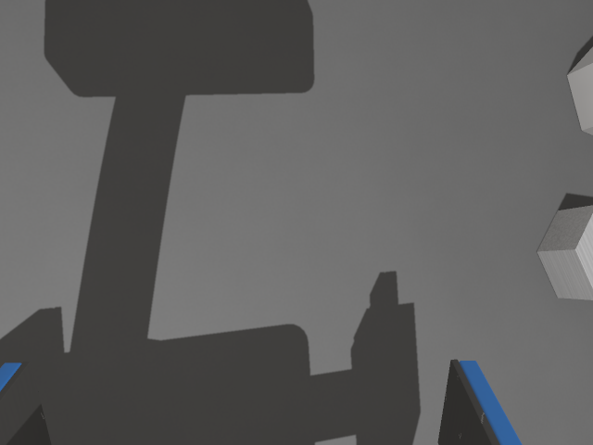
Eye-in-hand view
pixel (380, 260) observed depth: 6 in
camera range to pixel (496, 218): 7 in
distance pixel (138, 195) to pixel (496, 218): 5 in
